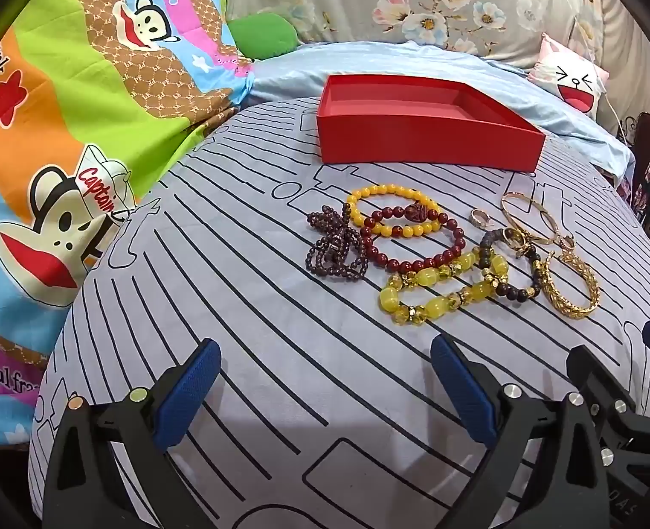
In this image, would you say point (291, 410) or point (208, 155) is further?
point (208, 155)

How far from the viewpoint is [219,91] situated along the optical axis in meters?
0.399

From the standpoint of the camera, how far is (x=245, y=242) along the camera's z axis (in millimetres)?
179

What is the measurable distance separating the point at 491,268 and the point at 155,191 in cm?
32.9

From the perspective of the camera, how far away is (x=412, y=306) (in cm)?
13.4

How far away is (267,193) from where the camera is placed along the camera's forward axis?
0.216m

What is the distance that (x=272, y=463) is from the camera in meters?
0.090

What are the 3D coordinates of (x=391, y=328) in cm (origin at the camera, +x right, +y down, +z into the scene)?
(3.5, 3.3, 13.0)

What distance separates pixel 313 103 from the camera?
1.279 ft

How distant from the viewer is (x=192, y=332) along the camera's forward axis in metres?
0.136

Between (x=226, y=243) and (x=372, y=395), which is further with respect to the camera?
(x=226, y=243)

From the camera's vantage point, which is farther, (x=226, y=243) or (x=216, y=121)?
(x=216, y=121)

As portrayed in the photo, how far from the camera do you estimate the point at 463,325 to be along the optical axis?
0.411 feet

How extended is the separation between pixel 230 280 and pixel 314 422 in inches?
3.91

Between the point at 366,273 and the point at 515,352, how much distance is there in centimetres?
10.1

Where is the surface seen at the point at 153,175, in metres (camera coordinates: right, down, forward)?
(-0.253, -0.131, 0.311)

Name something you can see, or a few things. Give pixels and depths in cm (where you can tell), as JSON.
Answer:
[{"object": "open red box", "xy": [425, 144], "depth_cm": 21.4}, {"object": "gold chain bangle", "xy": [575, 291]}, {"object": "cartoon monkey blanket", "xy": [67, 155]}, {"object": "dark red bead bracelet", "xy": [413, 261]}, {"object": "chunky yellow bracelet", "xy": [434, 300]}, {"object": "yellow bead bracelet", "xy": [361, 195]}]

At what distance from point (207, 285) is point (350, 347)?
3.85 inches
